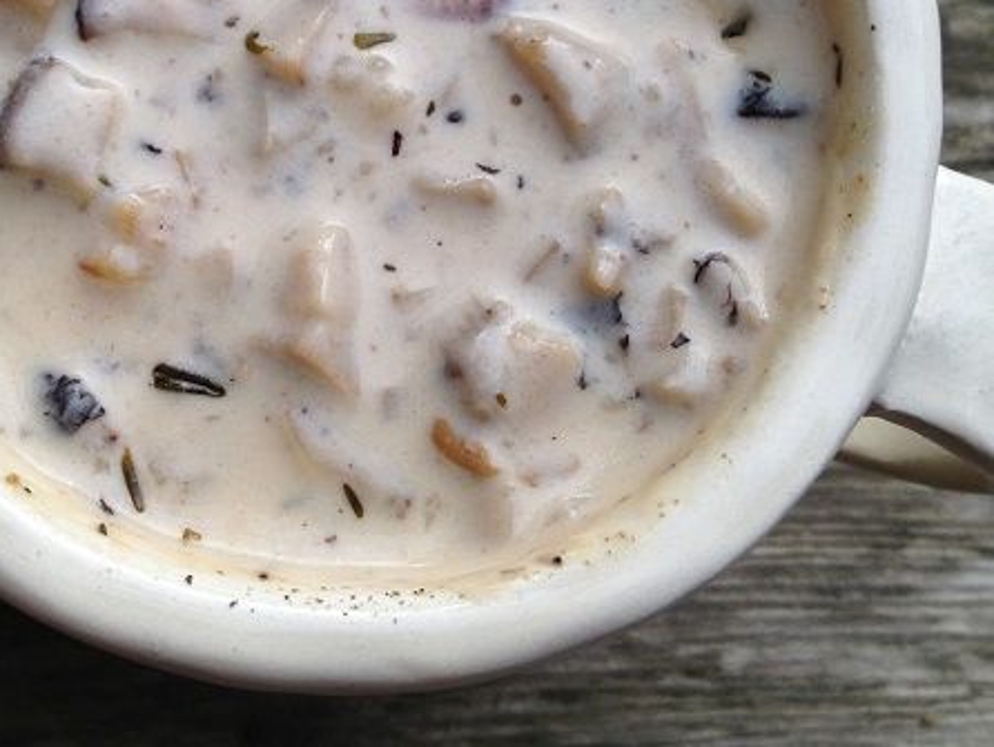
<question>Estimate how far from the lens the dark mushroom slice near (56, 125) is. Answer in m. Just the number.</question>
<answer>0.297</answer>
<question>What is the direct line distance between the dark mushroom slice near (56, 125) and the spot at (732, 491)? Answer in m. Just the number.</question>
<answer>0.073</answer>
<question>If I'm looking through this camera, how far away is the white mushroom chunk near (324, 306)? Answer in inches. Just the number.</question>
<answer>11.5</answer>
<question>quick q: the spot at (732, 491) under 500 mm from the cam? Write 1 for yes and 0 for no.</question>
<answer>1</answer>
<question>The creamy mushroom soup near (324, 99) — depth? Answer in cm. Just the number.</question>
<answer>30.0</answer>
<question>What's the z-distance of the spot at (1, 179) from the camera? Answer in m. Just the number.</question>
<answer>0.298</answer>
